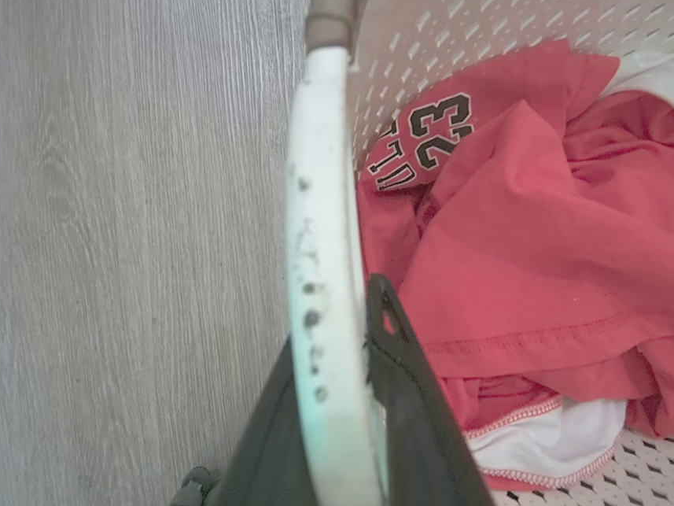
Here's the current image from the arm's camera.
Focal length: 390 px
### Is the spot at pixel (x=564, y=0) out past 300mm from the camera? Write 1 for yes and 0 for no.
0

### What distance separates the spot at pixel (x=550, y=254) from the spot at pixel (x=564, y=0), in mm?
About 103mm

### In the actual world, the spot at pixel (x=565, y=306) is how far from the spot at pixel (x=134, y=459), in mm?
About 408mm

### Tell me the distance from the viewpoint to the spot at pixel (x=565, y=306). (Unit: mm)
About 150mm

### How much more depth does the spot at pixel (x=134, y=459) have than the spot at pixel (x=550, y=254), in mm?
About 240mm

